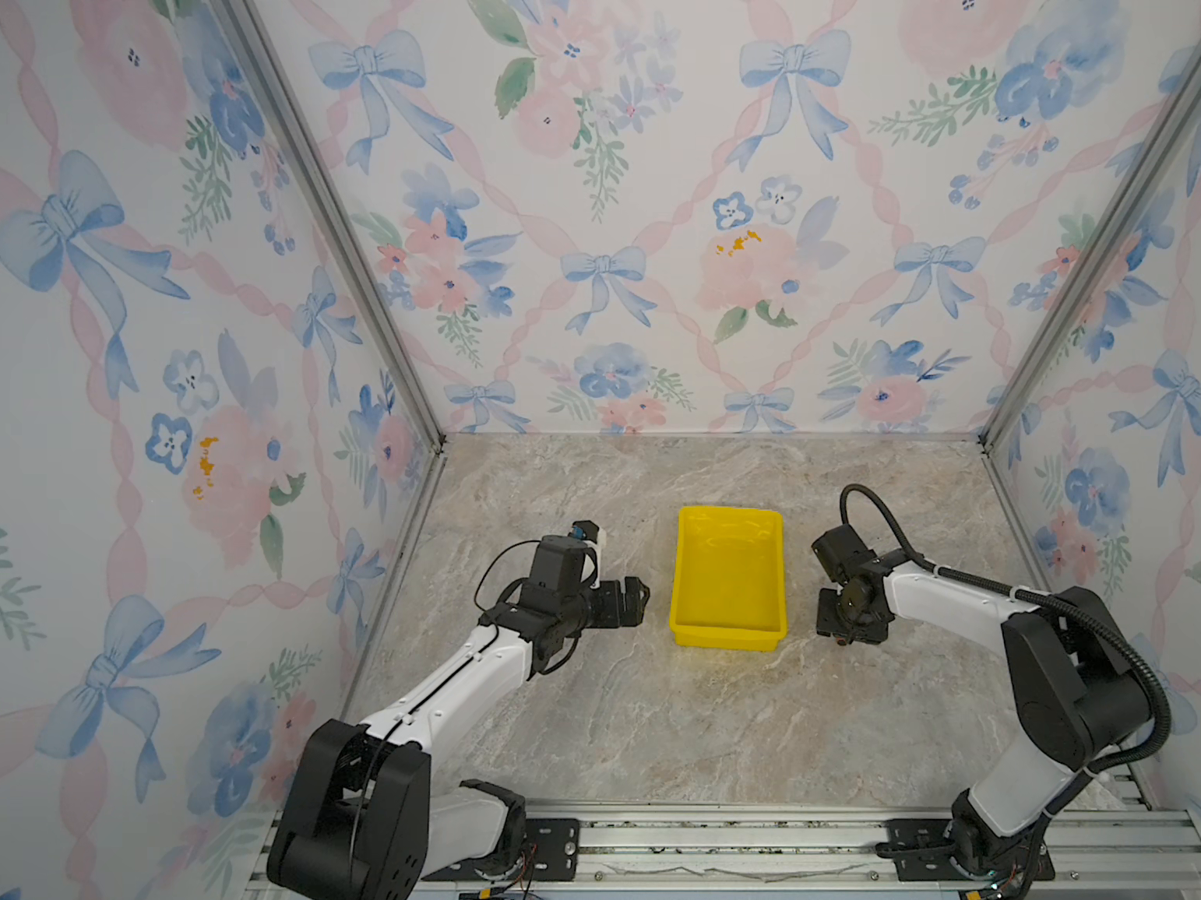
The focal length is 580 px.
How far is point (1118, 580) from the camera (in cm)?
90.8
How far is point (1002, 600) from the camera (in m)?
0.545
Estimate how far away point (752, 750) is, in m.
0.837
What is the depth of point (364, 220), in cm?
90.5
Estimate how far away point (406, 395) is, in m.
1.134
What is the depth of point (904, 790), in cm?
80.4
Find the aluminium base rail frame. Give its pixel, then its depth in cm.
(896, 862), 74.6 cm
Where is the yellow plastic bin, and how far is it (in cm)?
(728, 595), 99.4 cm
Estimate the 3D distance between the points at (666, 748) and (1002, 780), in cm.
43.1
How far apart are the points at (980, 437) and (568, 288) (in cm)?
90.4
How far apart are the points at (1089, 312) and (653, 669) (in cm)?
93.2
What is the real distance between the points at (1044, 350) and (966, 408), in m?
0.189
